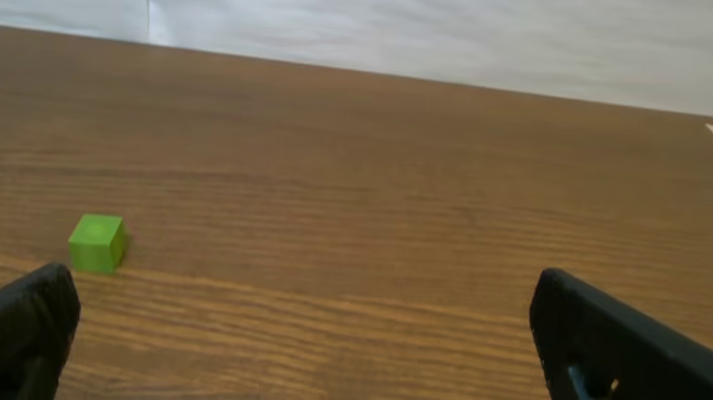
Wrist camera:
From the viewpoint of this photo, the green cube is 30.2 cm away.
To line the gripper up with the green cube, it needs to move 13.7 cm to the left.
